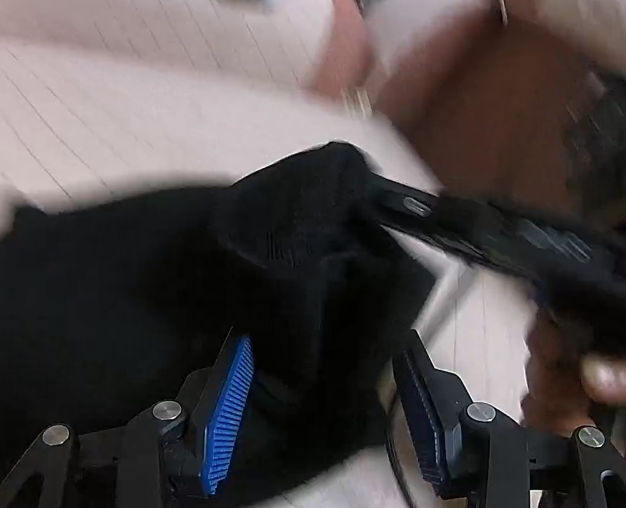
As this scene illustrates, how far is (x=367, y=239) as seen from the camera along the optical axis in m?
0.14

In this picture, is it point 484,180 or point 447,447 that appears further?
point 484,180

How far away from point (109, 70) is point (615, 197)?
1.772 ft

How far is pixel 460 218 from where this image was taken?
0.398 feet

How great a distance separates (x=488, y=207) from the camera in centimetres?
11.6

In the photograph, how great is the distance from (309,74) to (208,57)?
17.7cm

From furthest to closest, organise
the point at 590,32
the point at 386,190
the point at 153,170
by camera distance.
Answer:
the point at 590,32
the point at 153,170
the point at 386,190

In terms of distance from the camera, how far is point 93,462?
2.47 inches

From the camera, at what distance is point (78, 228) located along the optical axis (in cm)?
18.8

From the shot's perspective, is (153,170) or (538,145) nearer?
(153,170)

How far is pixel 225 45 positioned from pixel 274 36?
82 millimetres

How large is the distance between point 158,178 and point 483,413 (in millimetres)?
304

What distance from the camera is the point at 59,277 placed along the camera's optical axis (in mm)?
162

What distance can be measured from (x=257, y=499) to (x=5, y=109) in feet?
1.29

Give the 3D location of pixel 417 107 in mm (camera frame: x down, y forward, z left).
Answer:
(-297, 725, -211)

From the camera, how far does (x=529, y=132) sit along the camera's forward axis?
0.54m

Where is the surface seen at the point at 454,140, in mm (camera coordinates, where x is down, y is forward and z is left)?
(-211, 662, -263)

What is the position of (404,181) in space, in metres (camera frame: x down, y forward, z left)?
(-0.108, 0.558, -0.136)

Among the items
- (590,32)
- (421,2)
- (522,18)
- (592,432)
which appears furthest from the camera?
(421,2)

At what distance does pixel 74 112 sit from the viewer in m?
0.32

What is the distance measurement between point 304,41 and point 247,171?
1.114 ft

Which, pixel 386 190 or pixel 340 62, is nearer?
pixel 386 190

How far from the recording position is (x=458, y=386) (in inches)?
3.46
